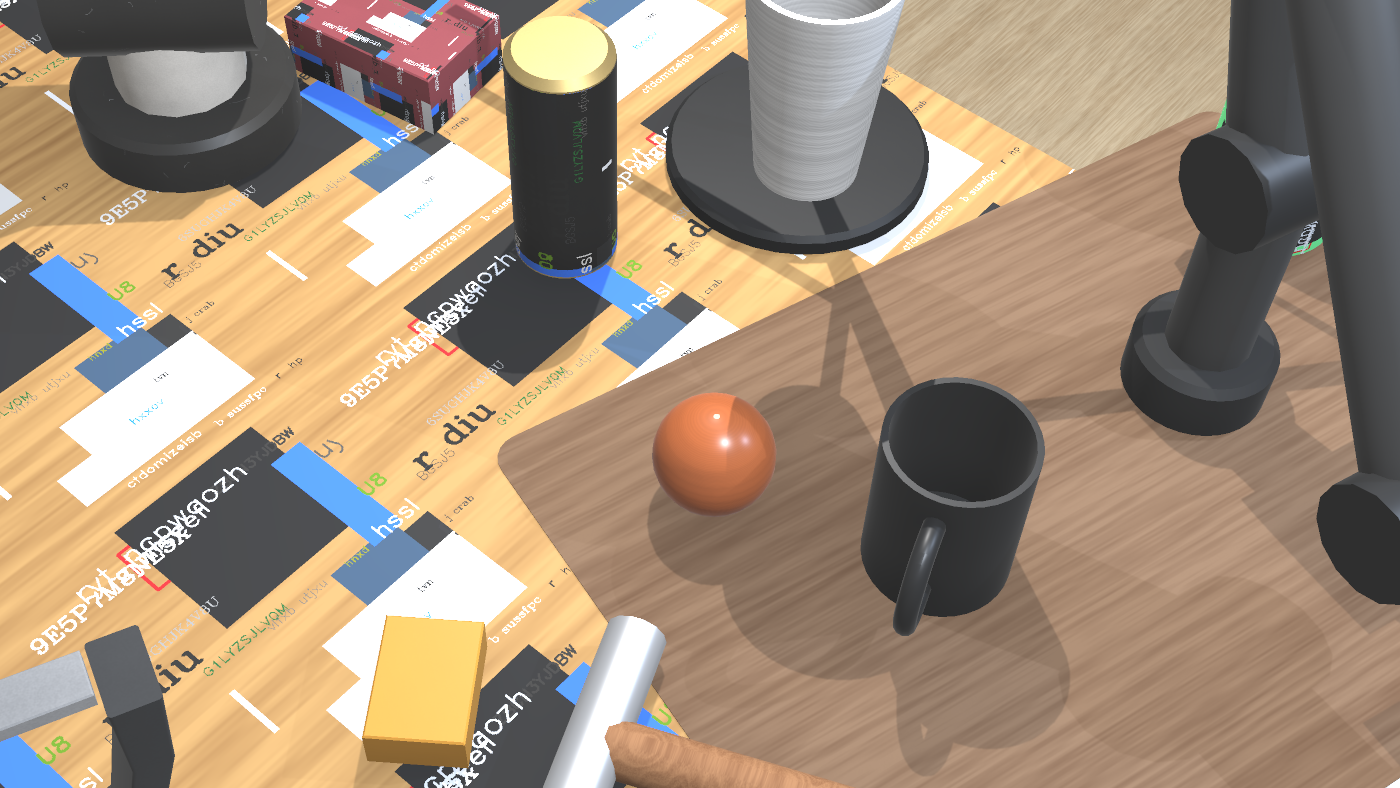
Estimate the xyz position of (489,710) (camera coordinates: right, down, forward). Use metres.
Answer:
(-0.090, 0.135, 0.770)

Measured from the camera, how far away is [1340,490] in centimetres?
73.4

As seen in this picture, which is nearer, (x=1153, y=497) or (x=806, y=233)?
(x=1153, y=497)

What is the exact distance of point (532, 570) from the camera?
815 millimetres

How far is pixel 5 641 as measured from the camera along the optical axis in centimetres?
78.3

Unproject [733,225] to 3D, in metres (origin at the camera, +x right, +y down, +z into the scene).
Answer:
(0.017, -0.088, 0.936)

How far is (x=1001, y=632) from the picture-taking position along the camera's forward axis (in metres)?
0.802

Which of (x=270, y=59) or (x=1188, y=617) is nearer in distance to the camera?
(x=1188, y=617)

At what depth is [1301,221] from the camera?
2.519 feet

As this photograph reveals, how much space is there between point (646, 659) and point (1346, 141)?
0.349 metres

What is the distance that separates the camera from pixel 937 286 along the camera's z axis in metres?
0.931

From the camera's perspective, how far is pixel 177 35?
88.8 centimetres

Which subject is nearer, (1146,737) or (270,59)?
(1146,737)

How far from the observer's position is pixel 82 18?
2.863ft

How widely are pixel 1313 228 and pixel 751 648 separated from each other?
38.0 centimetres

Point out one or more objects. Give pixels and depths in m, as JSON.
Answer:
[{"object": "ball", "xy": [714, 454], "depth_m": 0.795}, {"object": "box", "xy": [398, 53], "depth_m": 0.970}]

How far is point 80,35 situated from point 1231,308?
1.855ft

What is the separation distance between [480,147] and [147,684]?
526mm
